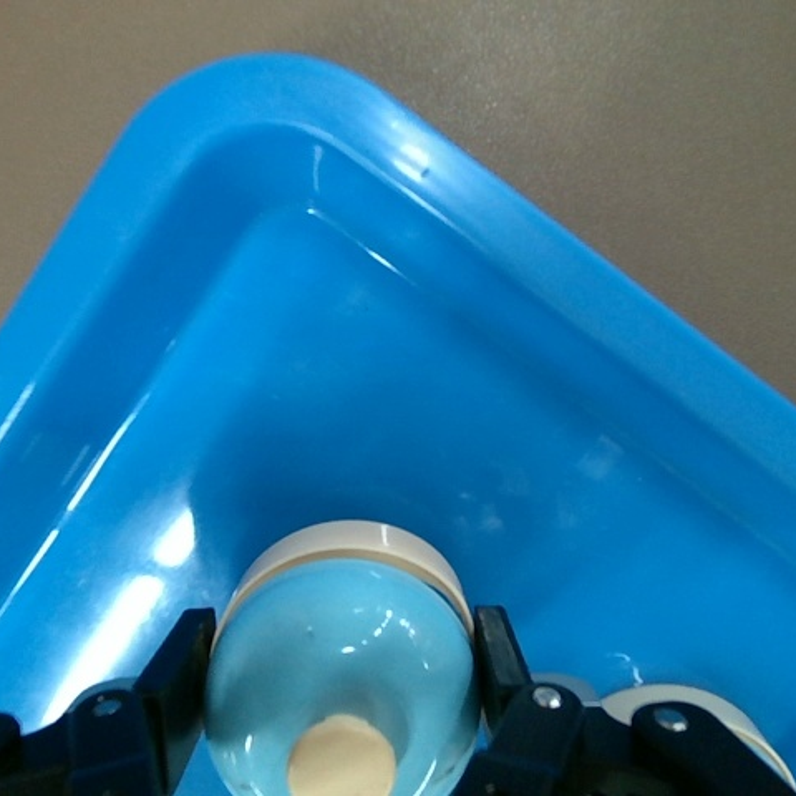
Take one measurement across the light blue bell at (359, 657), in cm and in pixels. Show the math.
Actual size ~ 5.4 cm
Edge pixels: (211, 657), (473, 657)
Apparent size = 473 - 211 = 262 px
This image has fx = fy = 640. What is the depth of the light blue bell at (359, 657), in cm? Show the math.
Depth = focal length * actual size / apparent size = 640 * 5.4 / 262 = 13.2 cm
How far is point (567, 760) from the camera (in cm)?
9.6
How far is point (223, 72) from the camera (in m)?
0.120
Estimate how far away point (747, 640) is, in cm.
16.8
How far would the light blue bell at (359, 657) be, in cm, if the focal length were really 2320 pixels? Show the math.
Depth = focal length * actual size / apparent size = 2320 * 5.4 / 262 = 47.8 cm
